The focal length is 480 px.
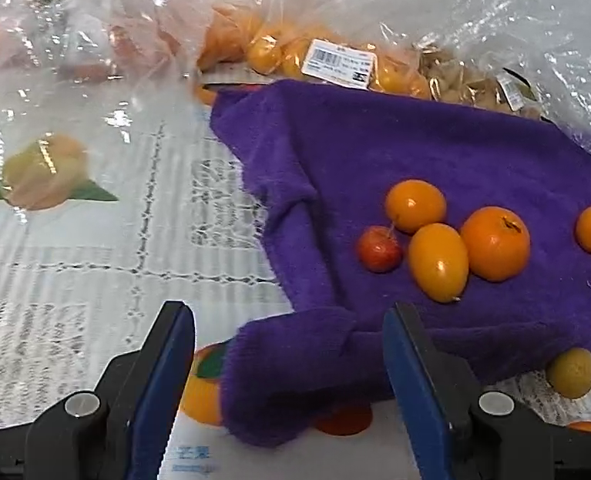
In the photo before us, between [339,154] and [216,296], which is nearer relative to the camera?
[216,296]

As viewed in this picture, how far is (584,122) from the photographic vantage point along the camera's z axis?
0.376 metres

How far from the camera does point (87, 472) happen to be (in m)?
0.066

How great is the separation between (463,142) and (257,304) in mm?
230

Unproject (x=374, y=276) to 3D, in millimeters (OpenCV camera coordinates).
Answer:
(41, 20, 246)

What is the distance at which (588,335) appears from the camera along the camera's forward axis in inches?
8.09

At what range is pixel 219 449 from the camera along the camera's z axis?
16.8 cm

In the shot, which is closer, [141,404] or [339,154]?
[141,404]

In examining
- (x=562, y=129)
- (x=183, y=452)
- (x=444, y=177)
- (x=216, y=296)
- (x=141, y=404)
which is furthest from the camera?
(x=562, y=129)

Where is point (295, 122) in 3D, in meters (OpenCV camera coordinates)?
(0.000, -0.077, 0.305)

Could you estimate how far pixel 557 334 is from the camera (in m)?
0.199

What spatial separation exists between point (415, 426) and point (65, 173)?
24.2cm

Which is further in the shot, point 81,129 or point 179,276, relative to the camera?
point 81,129

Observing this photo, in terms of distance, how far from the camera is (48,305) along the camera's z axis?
195 mm

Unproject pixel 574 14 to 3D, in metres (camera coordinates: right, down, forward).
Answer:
(0.265, -0.205, 0.353)

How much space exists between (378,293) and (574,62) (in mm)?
331

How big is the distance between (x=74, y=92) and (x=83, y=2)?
0.072 m

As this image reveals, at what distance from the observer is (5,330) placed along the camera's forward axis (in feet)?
0.589

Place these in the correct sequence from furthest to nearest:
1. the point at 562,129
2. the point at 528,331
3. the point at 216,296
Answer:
the point at 562,129 → the point at 216,296 → the point at 528,331

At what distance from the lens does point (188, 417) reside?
6.86 inches

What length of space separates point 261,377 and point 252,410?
0.014 meters

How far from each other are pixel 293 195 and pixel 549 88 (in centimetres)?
31.0

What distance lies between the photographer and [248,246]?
24.9 cm
